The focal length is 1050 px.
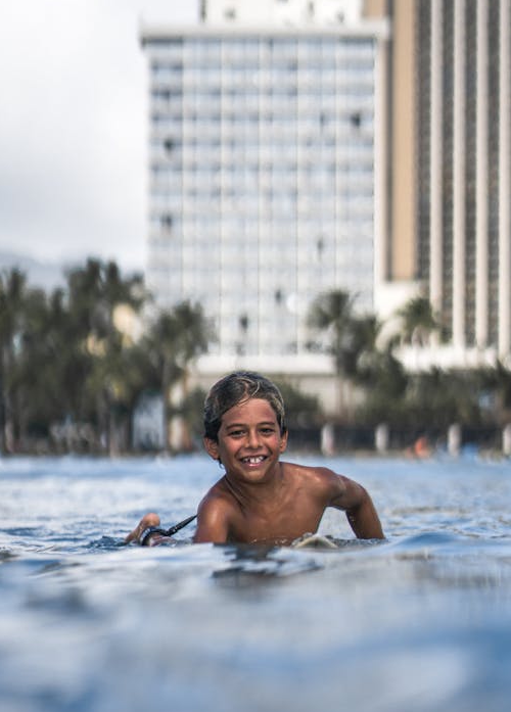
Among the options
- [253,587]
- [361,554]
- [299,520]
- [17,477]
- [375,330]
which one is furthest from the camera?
[375,330]

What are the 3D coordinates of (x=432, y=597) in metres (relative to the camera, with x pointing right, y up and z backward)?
(0.57, -0.78, -3.35)

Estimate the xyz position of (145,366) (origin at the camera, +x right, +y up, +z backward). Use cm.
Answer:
(-787, -74, -7488)

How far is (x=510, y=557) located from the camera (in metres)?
4.61

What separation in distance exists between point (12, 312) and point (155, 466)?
22.5 meters

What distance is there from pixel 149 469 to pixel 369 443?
4132 centimetres

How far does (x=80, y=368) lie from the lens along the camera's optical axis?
225 ft

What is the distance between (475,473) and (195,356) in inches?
1841

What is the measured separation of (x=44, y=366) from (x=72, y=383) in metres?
2.26

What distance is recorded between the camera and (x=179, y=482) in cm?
2522

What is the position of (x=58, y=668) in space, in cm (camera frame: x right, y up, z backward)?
(-48, -76, -250)

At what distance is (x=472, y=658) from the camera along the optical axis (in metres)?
2.44

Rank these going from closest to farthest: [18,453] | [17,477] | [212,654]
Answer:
[212,654] < [17,477] < [18,453]

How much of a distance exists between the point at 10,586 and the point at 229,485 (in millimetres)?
1738

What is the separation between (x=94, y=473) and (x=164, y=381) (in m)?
40.5

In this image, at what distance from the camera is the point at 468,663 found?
239 centimetres

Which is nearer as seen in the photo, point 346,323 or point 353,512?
point 353,512

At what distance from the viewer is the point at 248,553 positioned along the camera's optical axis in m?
4.74

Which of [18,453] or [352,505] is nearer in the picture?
[352,505]

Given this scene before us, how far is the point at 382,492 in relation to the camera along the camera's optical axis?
18.8m

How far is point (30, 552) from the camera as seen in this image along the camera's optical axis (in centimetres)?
571

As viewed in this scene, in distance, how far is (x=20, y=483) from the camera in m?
23.2
